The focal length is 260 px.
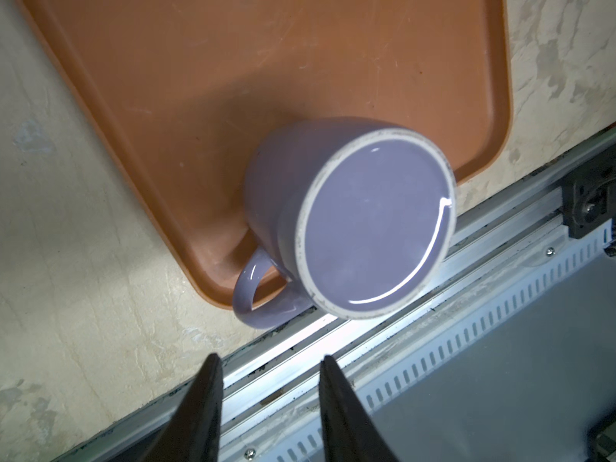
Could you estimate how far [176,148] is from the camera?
0.473ft

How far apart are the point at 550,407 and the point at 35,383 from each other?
0.577m

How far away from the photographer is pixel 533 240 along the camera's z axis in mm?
298

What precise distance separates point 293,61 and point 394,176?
0.104 metres

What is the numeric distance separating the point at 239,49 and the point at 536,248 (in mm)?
336

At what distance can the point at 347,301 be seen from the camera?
0.361ft

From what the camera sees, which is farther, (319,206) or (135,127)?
(135,127)

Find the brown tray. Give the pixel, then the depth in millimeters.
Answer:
(285,80), 157 millimeters

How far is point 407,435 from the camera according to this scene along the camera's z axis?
30.7cm

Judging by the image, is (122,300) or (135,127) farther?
(122,300)

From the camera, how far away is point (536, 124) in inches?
9.99

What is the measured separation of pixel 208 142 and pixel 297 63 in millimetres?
71

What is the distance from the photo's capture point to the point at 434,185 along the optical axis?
110 mm

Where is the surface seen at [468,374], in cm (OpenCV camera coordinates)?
(17.6, 14.9, 31.6)

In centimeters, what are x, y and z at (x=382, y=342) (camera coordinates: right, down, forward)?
(6.8, 9.8, 25.8)

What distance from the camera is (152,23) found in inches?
4.90

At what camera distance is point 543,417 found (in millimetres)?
402

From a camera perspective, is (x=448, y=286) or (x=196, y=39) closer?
(x=196, y=39)
